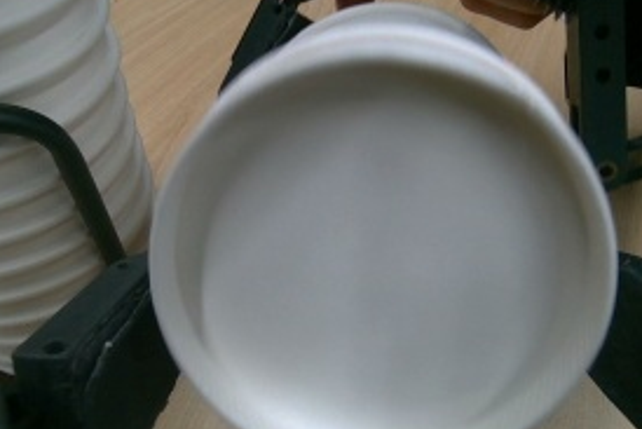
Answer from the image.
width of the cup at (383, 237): 5.5 centimeters.
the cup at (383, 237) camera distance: 6.1 centimeters.
